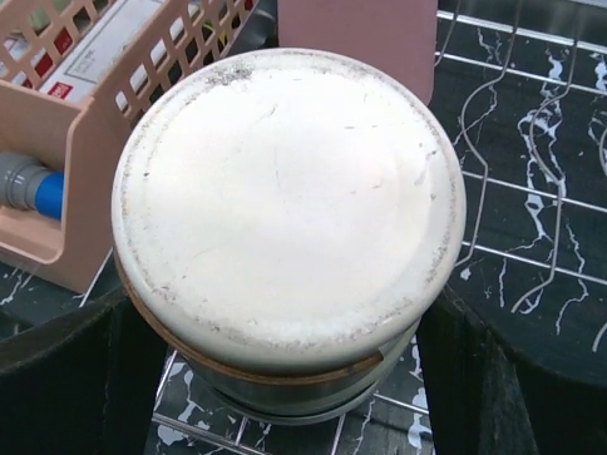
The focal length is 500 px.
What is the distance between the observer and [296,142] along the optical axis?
95 millimetres

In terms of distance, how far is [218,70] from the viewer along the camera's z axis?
0.10m

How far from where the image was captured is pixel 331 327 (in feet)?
0.26

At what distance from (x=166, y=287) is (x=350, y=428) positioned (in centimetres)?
18.7

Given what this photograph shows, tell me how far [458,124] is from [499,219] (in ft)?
0.25

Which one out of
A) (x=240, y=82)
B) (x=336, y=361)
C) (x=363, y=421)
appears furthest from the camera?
(x=363, y=421)

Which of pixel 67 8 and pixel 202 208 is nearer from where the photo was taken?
pixel 202 208

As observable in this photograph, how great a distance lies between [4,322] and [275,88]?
0.12 m

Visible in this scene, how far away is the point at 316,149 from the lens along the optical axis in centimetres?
9.4

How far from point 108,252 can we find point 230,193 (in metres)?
0.21

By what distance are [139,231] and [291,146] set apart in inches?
1.25

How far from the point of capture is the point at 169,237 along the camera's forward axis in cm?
8.7

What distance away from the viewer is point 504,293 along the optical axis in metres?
0.27

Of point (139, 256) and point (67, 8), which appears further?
point (67, 8)

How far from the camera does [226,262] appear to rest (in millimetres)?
85

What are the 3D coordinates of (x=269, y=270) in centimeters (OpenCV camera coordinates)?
(-0.6, 0.7, 8.4)

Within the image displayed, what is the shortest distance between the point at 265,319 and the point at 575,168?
296mm

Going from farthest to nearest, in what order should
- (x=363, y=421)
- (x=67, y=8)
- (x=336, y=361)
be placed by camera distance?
(x=67, y=8) → (x=363, y=421) → (x=336, y=361)

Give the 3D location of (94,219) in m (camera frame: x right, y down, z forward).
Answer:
(-0.108, -0.004, 0.258)

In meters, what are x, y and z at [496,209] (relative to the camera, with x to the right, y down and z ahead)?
(0.118, -0.011, 0.297)

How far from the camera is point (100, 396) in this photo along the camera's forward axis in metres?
0.09

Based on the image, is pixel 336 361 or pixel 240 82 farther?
pixel 240 82

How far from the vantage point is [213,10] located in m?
0.31
